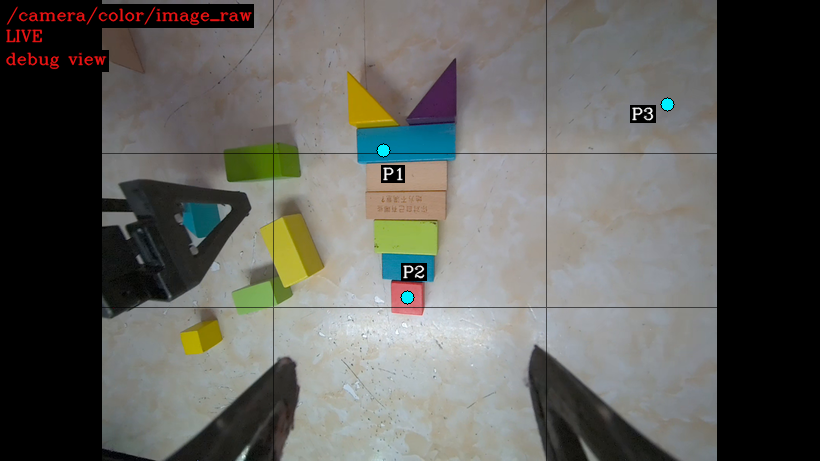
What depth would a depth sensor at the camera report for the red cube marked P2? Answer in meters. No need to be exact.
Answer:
Depth: 0.25 metres.
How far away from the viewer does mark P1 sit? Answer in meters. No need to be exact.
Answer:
The depth is 0.23 metres.
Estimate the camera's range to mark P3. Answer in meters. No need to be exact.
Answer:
About 0.20 metres from the camera.
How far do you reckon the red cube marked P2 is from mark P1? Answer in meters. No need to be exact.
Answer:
Estimated: 0.13 metres.
